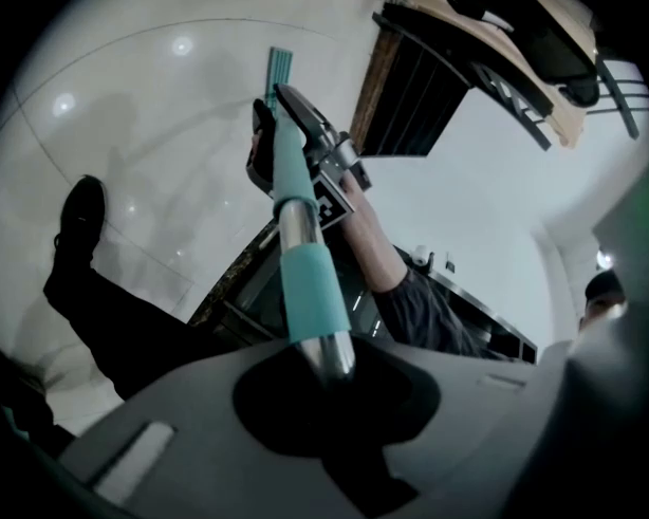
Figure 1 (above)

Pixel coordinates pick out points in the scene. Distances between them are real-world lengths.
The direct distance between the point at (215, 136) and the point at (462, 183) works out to 2.18 m.
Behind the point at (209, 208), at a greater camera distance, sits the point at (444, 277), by 0.37 m.
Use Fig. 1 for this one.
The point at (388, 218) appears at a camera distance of 1.10 m.
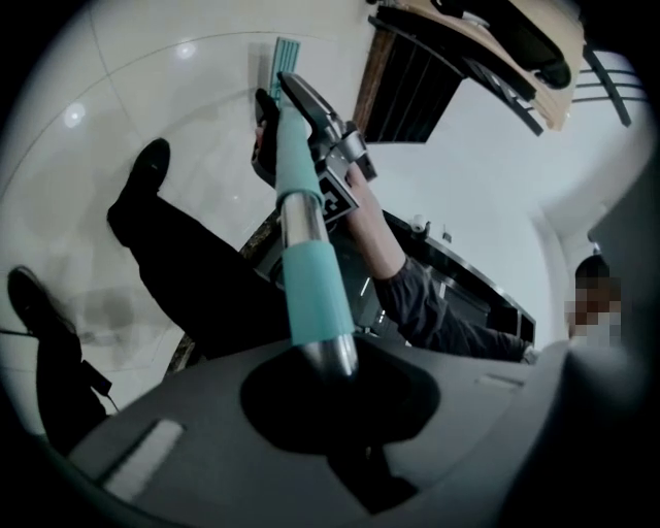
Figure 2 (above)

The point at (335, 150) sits 0.17 m from the camera.
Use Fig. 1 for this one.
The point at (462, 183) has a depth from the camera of 1.35 m.
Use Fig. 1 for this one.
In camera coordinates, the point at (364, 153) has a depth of 1.35 m.
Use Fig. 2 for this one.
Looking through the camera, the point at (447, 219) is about 1.17 m away.
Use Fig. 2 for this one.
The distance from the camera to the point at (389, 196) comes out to 1.16 m.
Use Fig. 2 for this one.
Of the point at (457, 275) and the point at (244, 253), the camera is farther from the point at (457, 275).
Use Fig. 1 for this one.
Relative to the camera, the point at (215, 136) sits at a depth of 0.41 m.
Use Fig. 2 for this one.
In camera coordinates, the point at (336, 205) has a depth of 0.19 m.
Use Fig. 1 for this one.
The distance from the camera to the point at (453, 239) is 1.10 m.
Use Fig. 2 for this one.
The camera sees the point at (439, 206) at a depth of 1.20 m.
